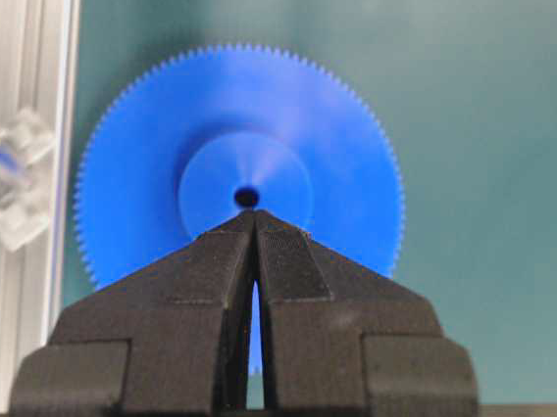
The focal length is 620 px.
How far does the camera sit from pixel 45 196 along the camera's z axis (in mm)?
287

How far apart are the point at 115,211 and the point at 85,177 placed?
22mm

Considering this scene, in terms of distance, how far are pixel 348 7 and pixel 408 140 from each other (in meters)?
0.084

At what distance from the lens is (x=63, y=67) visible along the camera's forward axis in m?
0.294

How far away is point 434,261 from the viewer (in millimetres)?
327

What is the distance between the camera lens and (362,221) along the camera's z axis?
0.315 metres

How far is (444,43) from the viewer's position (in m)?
0.355

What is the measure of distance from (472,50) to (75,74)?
0.220 m

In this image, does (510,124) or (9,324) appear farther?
(510,124)

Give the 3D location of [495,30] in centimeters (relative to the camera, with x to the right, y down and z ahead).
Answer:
(12.6, -10.3, 36.1)

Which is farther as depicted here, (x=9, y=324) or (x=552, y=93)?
(x=552, y=93)

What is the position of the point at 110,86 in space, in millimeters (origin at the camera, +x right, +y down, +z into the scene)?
(-88, -64, 323)

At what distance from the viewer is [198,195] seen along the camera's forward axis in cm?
29.7

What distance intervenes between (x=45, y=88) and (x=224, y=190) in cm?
9.6

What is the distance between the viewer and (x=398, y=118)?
0.340 metres

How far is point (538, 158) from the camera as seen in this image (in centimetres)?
34.9

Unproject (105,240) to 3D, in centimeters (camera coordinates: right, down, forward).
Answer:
(-8.2, 1.5, 29.7)

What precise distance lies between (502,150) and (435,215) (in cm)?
5.6

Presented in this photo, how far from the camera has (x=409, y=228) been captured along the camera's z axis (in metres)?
0.330

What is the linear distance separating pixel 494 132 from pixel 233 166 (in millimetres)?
151
